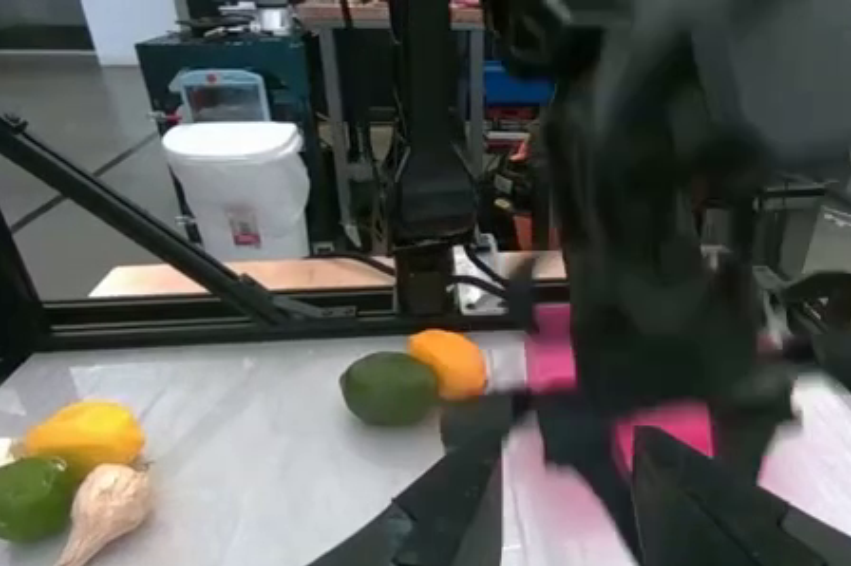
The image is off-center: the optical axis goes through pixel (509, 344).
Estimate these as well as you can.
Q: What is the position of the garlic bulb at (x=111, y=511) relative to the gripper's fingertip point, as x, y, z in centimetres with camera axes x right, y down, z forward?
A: (-24.8, 8.0, 25.1)
